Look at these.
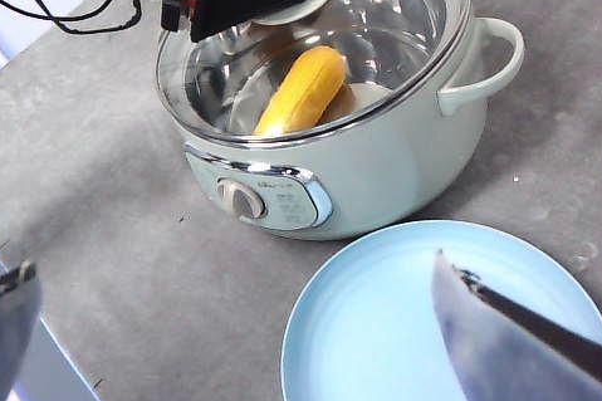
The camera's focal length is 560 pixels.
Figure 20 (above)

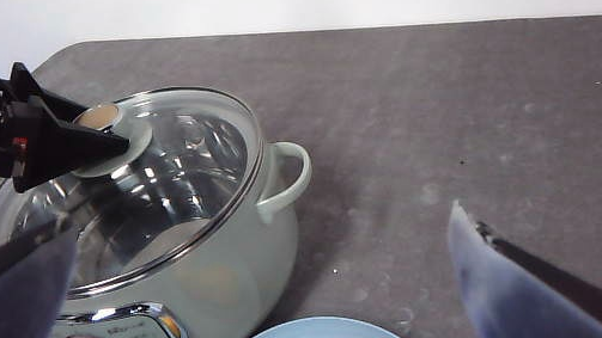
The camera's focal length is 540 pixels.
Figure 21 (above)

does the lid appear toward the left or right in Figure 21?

Left

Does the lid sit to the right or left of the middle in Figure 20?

Right

